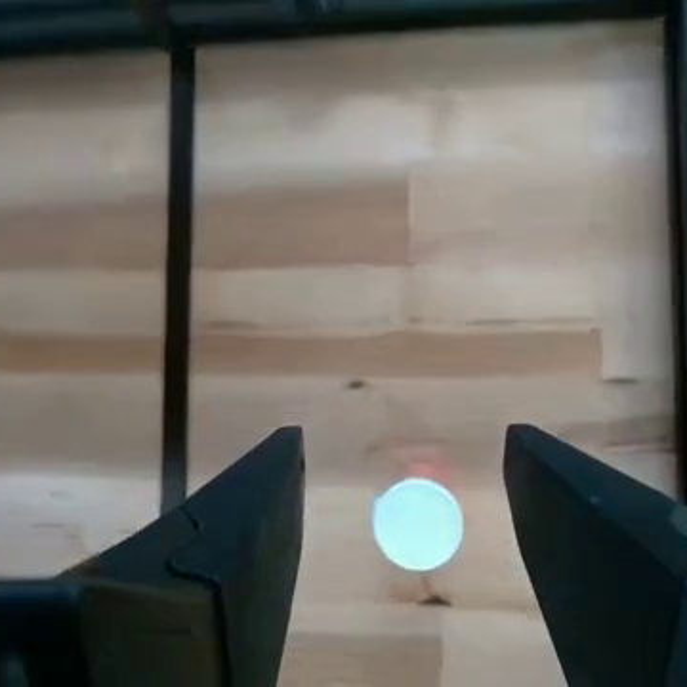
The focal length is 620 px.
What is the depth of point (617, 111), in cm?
24.6
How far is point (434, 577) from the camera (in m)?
0.243
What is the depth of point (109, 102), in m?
0.274
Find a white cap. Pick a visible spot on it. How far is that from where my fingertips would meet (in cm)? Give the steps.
Where the fingertips would meet: pixel (416, 450), depth ≈ 10.9 cm
White cap: pixel (416, 512), depth ≈ 18.5 cm
Forward = object depth - fingertip depth = 18.5 - 10.9 = 7.6 cm
Right of the fingertips ≈ 0.8 cm
Down from the fingertips ≈ 3.1 cm
Straight-line distance = √(forward² + right² + down²) = √(7.6² + 0.8² + 3.1²) = 8.2 cm
